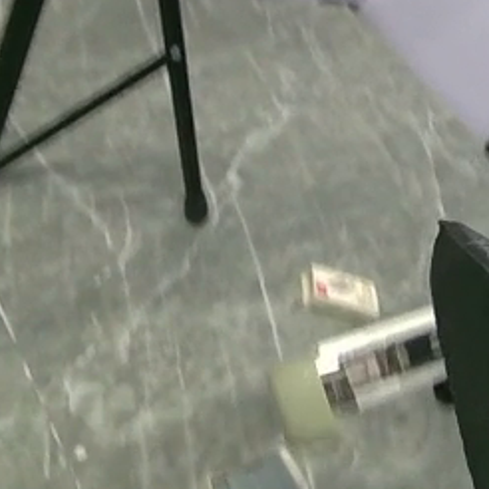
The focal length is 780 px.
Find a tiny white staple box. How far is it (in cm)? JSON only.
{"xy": [340, 293], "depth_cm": 57.2}
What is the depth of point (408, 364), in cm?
33.1
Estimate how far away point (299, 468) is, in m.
0.465
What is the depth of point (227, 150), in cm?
67.6
